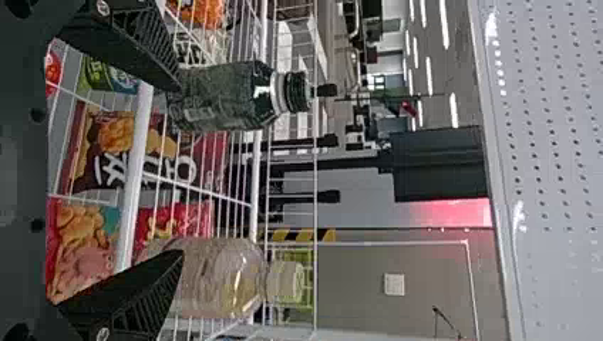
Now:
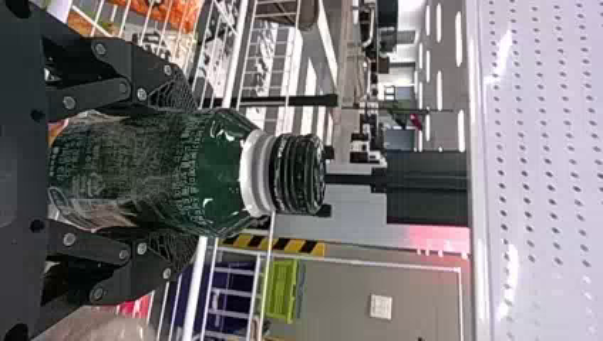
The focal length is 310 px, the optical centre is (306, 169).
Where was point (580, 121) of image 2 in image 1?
[574, 72]
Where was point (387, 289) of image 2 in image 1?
[399, 266]
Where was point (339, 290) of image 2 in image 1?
[352, 273]
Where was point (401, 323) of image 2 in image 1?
[415, 297]
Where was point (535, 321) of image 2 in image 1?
[550, 239]
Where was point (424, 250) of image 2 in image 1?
[431, 227]
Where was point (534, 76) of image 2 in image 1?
[531, 38]
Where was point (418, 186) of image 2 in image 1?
[423, 163]
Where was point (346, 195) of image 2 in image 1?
[353, 179]
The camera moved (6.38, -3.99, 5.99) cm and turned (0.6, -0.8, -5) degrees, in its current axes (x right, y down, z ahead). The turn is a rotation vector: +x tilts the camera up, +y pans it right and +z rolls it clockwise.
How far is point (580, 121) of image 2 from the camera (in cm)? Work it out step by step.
Same point in image 1: (574, 72)
Lens distortion: small
Without the rotation = (574, 72) rotated by (-0.6, 0.8, 5) degrees = (588, 98)
Shift in y = 98 - 121 = -23 px
Pixels from centre = 98 - 169 = -71 px
Depth = (focal length * move down - pixels from centre * move ahead) / shift = (310 * (-3.99) - (-71) * 5.99) / (-23) = (-1236.9 - (-425.29)) / (-23) = -811.61 / (-23) = 35.3 cm
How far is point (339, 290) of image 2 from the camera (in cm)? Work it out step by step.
Same point in image 1: (352, 273)
Lens distortion: small
Without the rotation = (352, 273) rotated by (-0.6, 0.8, 5) degrees = (347, 281)
Shift in y = 281 - 290 = -9 px, too small to triangulate
Depth by eye ≈ 193.5 cm
